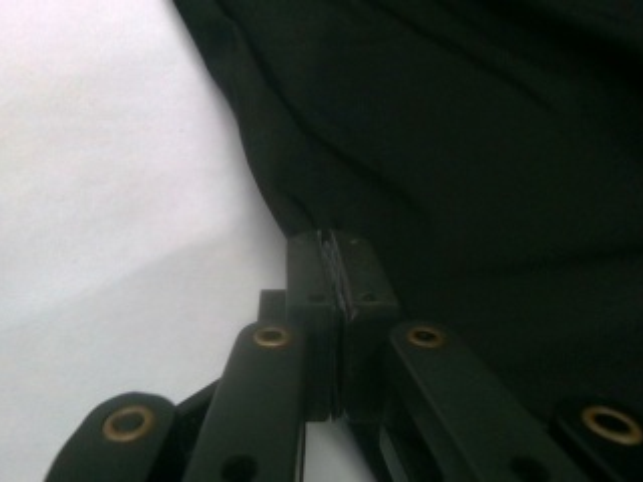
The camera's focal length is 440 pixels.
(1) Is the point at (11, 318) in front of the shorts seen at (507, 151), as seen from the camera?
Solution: yep
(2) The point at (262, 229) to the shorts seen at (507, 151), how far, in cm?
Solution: 7.9 centimeters
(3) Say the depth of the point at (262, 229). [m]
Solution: 0.127 meters
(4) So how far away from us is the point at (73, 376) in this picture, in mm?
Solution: 102 millimeters
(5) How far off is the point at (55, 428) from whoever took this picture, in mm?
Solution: 97 millimeters
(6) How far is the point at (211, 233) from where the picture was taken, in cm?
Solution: 12.5 centimeters
